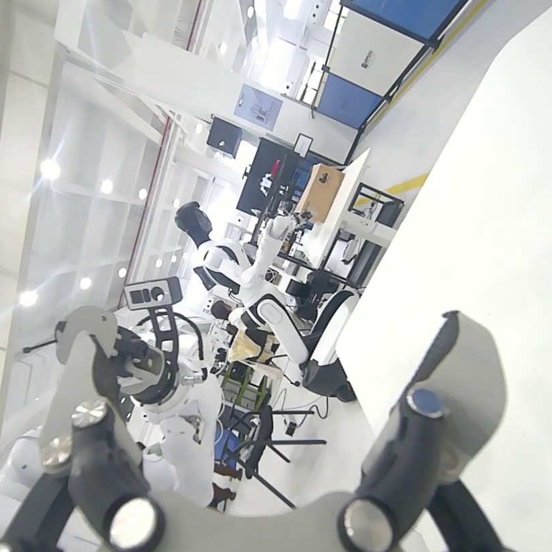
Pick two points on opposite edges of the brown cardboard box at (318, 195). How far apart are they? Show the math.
Real span ~ 31.8 cm
Edge pixels: (311, 213), (330, 166)
Span in the image = sqrt((330 - 311)**2 + (213 - 166)**2) = 51 px
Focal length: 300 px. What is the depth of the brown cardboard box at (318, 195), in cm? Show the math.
Distance from the camera = focal length * real span / span in the image = 300 * 31.8 / 51 = 187.1 cm
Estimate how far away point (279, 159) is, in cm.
430.1
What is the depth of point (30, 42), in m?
2.930
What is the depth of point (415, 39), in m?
3.166
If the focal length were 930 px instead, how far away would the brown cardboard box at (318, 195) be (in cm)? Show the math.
Distance from the camera = focal length * real span / span in the image = 930 * 31.8 / 51 = 579.9 cm
